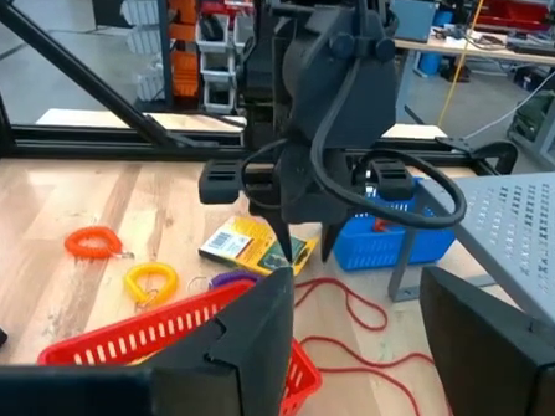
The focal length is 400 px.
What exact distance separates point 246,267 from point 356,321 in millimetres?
126

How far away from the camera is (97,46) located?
352.3 centimetres

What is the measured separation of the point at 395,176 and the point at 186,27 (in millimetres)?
2389

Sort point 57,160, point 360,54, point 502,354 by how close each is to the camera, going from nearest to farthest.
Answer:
point 502,354 → point 360,54 → point 57,160

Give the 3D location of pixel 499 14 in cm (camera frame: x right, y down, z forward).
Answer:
(193.2, -168.6, 331.8)

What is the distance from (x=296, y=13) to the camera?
0.24m

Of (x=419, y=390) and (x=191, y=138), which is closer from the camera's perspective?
(x=419, y=390)

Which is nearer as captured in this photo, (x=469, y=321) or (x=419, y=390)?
(x=469, y=321)

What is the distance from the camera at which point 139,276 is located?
0.41 m

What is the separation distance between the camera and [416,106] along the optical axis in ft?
10.69

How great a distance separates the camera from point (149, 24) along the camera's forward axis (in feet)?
7.93

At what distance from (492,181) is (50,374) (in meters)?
0.37

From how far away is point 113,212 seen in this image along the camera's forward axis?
1.637 feet

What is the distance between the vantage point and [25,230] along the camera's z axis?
463mm

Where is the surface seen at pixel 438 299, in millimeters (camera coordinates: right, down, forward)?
(37, 21, 88)

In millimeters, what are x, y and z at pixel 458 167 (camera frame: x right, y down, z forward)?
(312, -70, 664)

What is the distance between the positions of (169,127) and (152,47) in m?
2.09

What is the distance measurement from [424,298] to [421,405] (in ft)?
0.85

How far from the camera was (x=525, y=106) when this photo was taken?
2.82 meters

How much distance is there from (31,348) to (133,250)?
0.437 ft

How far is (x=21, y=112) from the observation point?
254.1 cm

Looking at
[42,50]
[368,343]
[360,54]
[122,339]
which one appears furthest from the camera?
[42,50]

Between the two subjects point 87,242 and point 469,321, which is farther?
point 87,242
